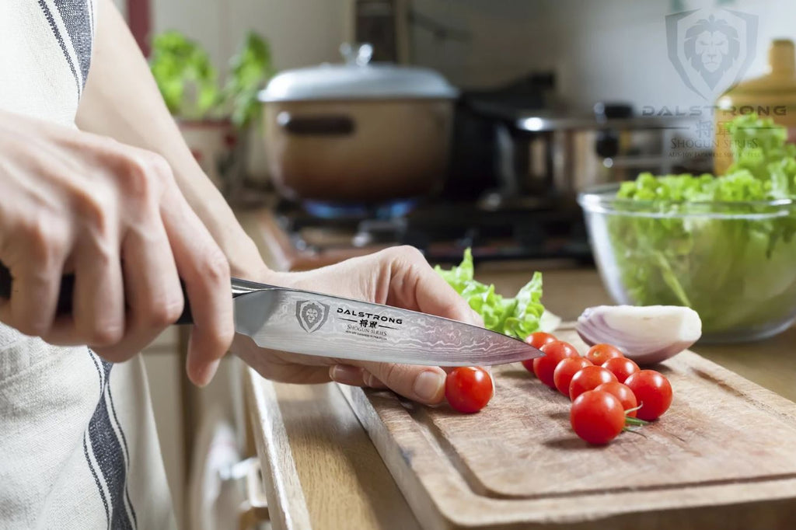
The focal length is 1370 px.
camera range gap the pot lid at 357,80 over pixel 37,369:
69.8 cm.
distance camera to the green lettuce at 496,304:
102.0 cm.
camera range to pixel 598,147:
139.5 cm.
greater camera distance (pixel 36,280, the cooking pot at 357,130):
The cooking pot at 357,130.
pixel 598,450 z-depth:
83.7 cm.
